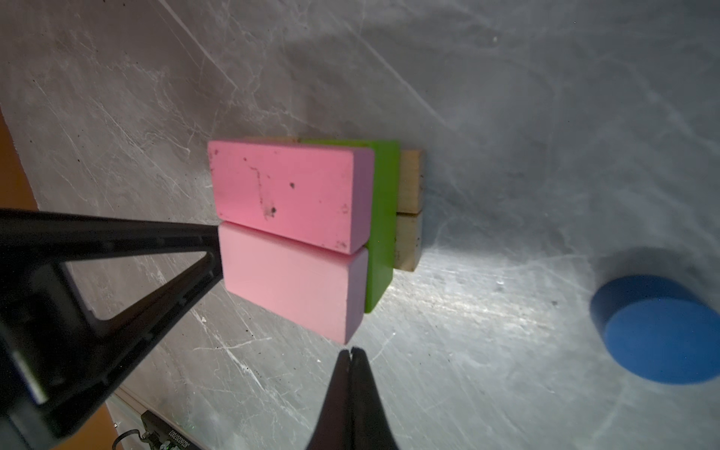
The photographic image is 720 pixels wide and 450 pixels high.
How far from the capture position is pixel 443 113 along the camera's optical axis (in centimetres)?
10.8

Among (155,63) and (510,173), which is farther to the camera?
(155,63)

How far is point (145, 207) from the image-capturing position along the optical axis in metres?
0.246

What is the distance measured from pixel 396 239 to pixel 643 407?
116mm

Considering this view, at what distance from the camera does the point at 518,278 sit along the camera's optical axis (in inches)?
4.34

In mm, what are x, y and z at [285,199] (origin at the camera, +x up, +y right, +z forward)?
(6, -21, 80)

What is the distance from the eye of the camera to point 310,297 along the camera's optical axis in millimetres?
86

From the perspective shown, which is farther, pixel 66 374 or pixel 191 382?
pixel 191 382

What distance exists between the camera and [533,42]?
0.293 ft

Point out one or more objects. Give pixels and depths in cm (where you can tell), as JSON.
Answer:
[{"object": "short blue cylinder", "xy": [659, 327]}, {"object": "lime-green wooden bar", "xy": [383, 218], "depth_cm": 9.6}]

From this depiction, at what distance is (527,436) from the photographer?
0.126m

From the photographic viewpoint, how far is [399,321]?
144mm

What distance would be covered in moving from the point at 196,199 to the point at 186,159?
0.098ft

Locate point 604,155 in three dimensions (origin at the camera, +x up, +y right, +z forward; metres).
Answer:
(0.020, 0.088, 0.088)

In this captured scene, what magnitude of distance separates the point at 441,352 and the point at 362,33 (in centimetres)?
15.5

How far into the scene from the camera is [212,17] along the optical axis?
151 millimetres

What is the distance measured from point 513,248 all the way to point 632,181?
42 mm

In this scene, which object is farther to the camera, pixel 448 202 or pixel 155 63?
pixel 155 63
